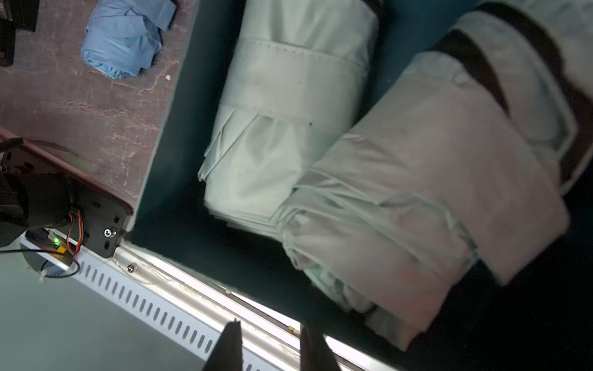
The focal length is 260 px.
Q1. The blue umbrella located at <129, 31> — depth in cm? A rough figure will do.
A1. Depth: 27 centimetres.

Q2. Please identify which of pixel <163, 151> and the arm rail located at <182, 319> is nearest the camera.
A2. Going with pixel <163, 151>.

Q3. Please identify which of pixel <292, 63> and pixel <91, 19> is nearest the camera.
A3. Pixel <292, 63>, I think.

Q4. Tell me how far it is between pixel <91, 19> and pixel <292, 63>. In cm, please. A rough figure will do.
A4. Estimated: 29 centimetres.

Q5. Report the point-to-point distance between the arm rail located at <182, 319> and the blue umbrella located at <129, 31>. In cm, please. A rough figure will do.
A5. About 32 centimetres apart.

Q6. Tell me: pixel <0, 306> or pixel <452, 321>, which is nearer the camera?
A6. The nearer one is pixel <452, 321>.

